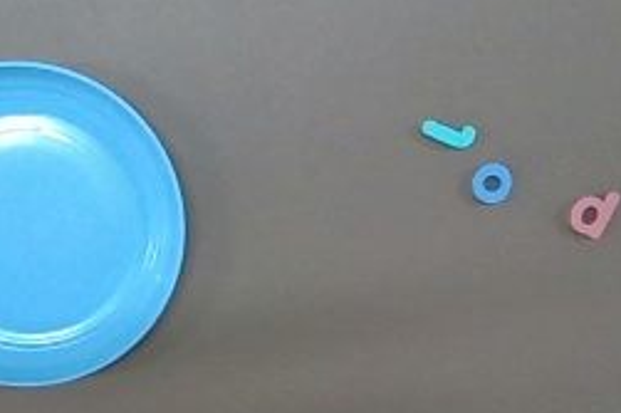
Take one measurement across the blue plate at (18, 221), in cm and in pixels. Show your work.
True size ~ 19.7 cm
Edges: (21, 63), (21, 387)
Apparent size = 387 - 63 = 324 px
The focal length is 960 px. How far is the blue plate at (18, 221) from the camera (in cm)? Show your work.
Distance = focal length * true size / apparent size = 960 * 19.7 / 324 = 58.4 cm
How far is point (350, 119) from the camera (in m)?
0.59
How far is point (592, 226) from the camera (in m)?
0.61
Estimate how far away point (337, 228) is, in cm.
60.7
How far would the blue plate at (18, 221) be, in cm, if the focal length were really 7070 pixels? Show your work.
Distance = focal length * true size / apparent size = 7070 * 19.7 / 324 = 429.9 cm
